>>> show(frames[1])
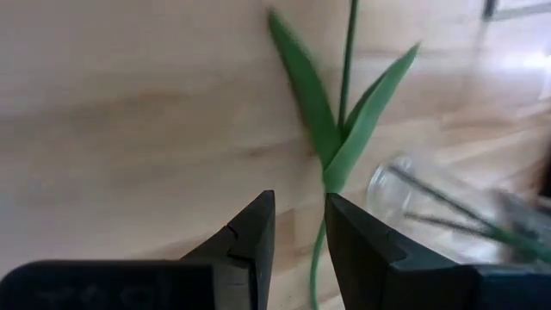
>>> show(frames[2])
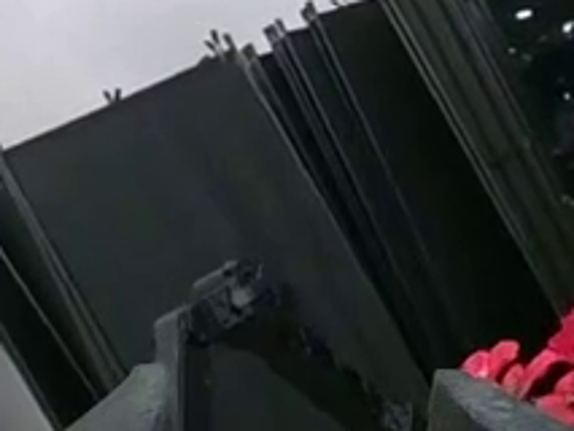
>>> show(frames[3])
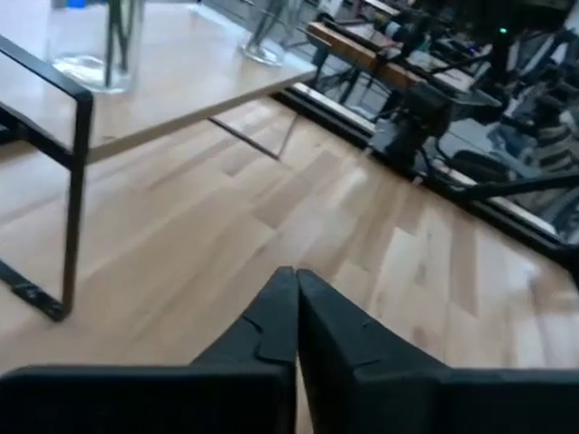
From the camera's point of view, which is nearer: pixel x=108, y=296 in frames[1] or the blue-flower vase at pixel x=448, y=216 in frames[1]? Looks like pixel x=108, y=296 in frames[1].
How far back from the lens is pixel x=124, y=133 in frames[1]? Approximately 4.7 inches.
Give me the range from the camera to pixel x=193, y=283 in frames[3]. 14.1 inches, roughly.
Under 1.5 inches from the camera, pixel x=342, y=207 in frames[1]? no
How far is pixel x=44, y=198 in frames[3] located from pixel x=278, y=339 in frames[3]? The distance is about 14.8 inches.
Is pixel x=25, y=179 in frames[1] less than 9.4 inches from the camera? yes
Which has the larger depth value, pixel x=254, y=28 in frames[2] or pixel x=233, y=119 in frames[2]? Pixel x=254, y=28 in frames[2] is the farther one.
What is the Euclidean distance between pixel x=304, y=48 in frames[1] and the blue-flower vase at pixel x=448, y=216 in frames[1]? Approximately 8.8 inches.
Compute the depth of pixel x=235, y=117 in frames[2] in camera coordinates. 110.2 inches, roughly.
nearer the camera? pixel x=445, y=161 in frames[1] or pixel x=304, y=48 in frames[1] Pixel x=304, y=48 in frames[1] is closer to the camera.
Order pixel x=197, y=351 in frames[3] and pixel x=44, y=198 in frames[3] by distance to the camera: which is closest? Pixel x=197, y=351 in frames[3] sits closer.
